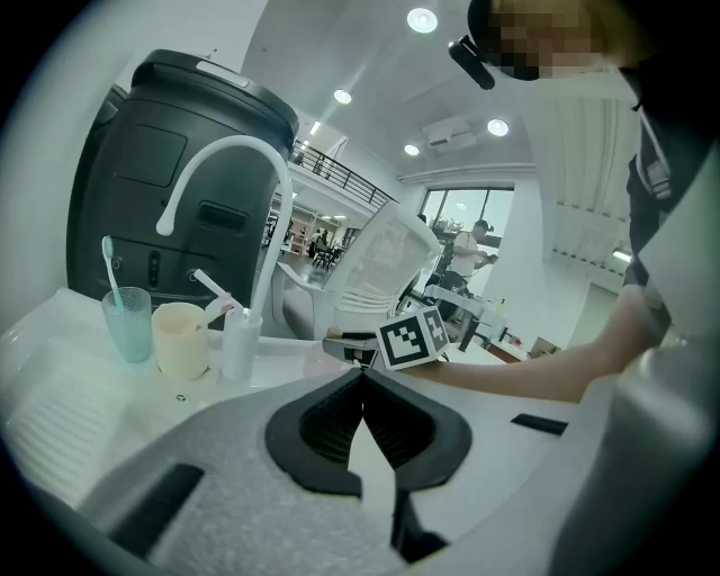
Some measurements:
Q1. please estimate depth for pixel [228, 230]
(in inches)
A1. The depth is 14.1 in.

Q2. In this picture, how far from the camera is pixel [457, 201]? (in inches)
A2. The depth is 185.4 in.

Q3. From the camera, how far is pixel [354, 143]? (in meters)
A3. I'd estimate 4.587 m.

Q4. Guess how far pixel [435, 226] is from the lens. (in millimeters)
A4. Approximately 5183 mm.

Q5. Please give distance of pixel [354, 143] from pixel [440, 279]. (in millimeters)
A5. They're about 5346 mm apart.

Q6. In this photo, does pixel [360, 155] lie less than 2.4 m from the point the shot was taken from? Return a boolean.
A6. false

